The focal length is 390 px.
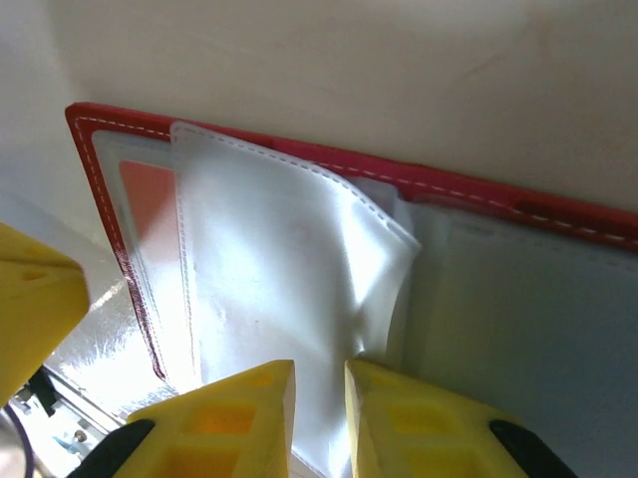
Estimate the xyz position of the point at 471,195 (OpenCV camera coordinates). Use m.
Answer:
(0.023, -0.007, 0.059)

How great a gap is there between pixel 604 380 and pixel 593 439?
1.5 cm

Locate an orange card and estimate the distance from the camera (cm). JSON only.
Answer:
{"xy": [148, 194], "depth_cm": 9.8}

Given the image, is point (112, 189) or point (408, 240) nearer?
point (408, 240)

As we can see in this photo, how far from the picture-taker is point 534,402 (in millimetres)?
72

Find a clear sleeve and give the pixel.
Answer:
(290, 270)

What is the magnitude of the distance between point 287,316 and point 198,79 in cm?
5.4

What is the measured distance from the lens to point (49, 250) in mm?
119

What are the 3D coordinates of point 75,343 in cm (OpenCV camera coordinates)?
(-12.7, 5.5, 20.3)

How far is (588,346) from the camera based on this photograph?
0.063 m

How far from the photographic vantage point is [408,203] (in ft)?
0.210

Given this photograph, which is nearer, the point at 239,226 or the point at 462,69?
the point at 462,69

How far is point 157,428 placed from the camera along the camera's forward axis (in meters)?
0.061

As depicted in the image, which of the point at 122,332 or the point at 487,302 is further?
the point at 122,332

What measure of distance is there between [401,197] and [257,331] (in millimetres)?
56

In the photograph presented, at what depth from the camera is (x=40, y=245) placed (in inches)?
4.69

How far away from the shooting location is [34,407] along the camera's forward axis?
0.319 meters

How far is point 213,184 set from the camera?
0.083 m

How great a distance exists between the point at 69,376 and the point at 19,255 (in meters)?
0.172
